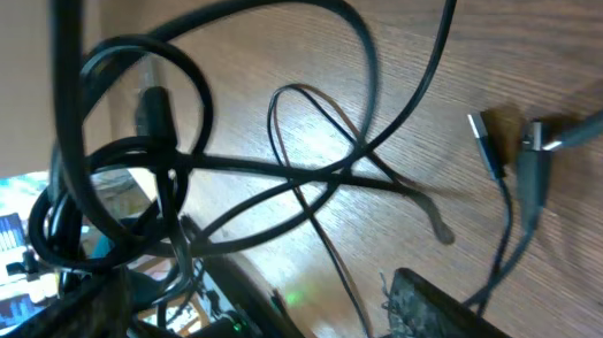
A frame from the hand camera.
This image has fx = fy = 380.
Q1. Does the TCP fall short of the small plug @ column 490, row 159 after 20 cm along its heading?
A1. no

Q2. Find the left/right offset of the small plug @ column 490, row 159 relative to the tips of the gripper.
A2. The lateral shift required before the jaws line up with the small plug @ column 490, row 159 is 11.3 cm to the right.

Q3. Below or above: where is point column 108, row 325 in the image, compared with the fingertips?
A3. Point column 108, row 325 appears below the fingertips in the image.

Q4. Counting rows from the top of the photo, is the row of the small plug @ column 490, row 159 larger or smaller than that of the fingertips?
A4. The row number is smaller for the small plug @ column 490, row 159.

